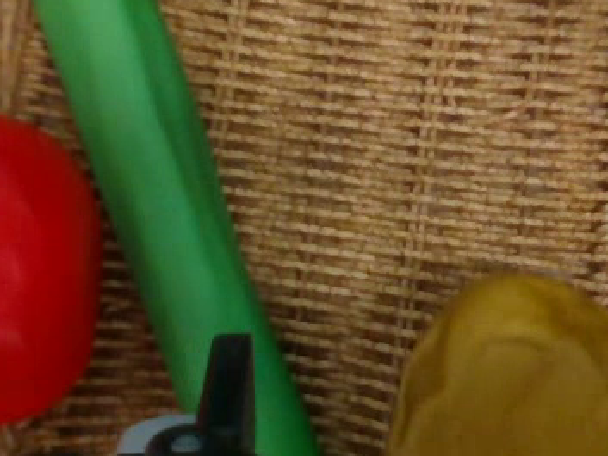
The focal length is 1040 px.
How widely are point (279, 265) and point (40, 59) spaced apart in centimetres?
9.3

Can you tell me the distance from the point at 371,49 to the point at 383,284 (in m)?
0.07

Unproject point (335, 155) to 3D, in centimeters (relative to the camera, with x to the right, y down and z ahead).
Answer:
(0.9, -2.0, 28.8)

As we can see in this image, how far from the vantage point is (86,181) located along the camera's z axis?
0.882ft

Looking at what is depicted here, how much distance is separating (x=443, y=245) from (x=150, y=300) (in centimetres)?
7.9

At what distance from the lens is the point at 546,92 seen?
0.28 m

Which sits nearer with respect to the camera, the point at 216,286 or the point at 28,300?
the point at 28,300

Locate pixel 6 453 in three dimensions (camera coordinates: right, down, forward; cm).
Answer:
(-8.2, 6.2, 28.7)

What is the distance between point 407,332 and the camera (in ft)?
0.91

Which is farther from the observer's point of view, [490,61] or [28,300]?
[490,61]

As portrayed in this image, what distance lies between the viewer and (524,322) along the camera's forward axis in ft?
0.75

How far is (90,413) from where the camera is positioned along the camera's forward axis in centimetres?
28.8

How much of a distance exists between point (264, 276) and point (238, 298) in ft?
0.06

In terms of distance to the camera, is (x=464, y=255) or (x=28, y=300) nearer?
(x=28, y=300)

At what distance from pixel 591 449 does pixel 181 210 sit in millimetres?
115

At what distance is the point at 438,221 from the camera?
0.28 meters

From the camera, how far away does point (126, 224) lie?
0.27 meters

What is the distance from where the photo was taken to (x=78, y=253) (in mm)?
250

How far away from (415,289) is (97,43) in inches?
4.16

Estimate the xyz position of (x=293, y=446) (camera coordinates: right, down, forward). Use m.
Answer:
(-0.003, 0.055, 0.262)

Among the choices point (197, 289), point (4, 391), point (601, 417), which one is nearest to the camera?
point (601, 417)

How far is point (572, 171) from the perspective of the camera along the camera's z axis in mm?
278

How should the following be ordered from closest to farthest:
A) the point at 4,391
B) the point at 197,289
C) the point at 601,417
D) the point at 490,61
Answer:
1. the point at 601,417
2. the point at 4,391
3. the point at 197,289
4. the point at 490,61
